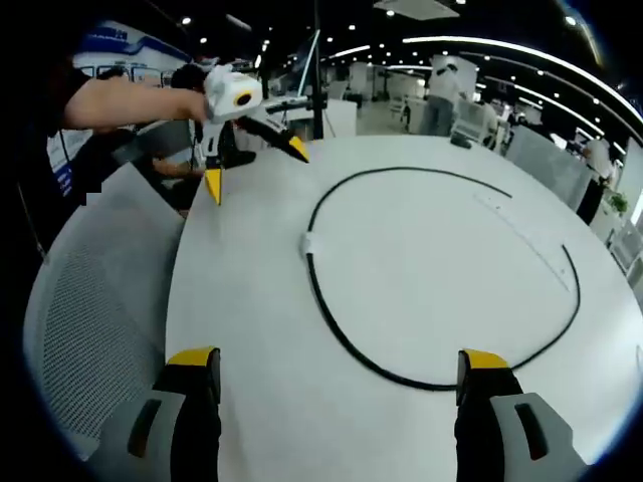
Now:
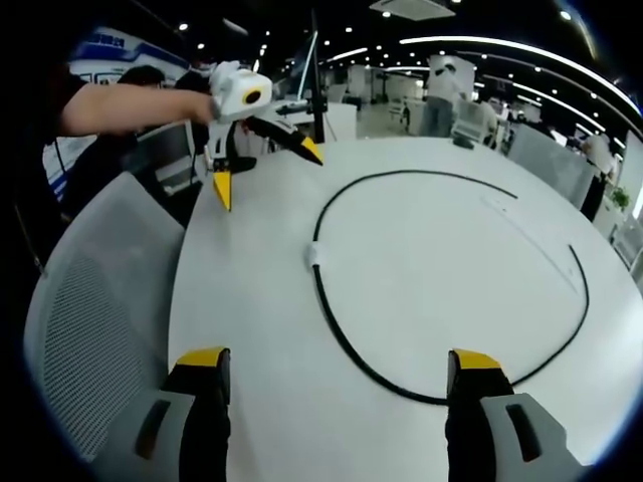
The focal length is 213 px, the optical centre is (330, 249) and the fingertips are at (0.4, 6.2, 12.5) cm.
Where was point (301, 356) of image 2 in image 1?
[295, 344]
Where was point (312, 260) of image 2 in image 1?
[306, 249]
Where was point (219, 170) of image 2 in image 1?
[211, 167]
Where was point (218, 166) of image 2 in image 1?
[210, 163]
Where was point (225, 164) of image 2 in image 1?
[217, 161]
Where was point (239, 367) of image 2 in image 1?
[229, 366]
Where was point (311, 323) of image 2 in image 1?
[305, 313]
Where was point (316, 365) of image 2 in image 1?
[310, 353]
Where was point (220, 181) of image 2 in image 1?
[211, 178]
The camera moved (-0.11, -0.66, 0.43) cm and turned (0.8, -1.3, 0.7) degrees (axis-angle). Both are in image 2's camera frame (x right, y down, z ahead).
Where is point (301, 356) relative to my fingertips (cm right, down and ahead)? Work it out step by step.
Match in image 1: (295, 344)
Lens distortion: small
With the camera's turn undone = (295, 344) rotated by (-0.8, 1.3, -0.7) degrees = (301, 348)
Parallax in y = 348 - 356 = -8 px, too small to triangulate
Depth: about 16.8 cm
Right of the camera: about -2.5 cm
Down from the camera: about 9.4 cm
From the fingertips = (right, down, depth) - fingertips = (-2.5, 9.4, 16.8) - (0.4, 6.2, 12.5) = (-2.9, 3.2, 4.3) cm
Between the fingers? no
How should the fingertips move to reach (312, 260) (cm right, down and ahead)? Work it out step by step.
Match in image 1: (306, 249)
Lens distortion: small
With the camera's turn undone = (306, 249) rotated by (-0.8, 1.3, -0.7) degrees = (311, 252)
Parallax in y = 252 - 260 = -8 px, too small to triangulate
Depth: about 25.2 cm
Right of the camera = (x - centre x) * depth / focal length = (312 - 330) * 25.2 / 213 = -2.1 cm
Down from the camera = (y - centre y) * depth / focal length = (260 - 249) * 25.2 / 213 = 1.3 cm
From the fingertips = (right, down, depth) - fingertips = (-2.1, 1.3, 25.2) - (0.4, 6.2, 12.5) = (-2.5, -4.9, 12.7) cm
Between the fingers? no
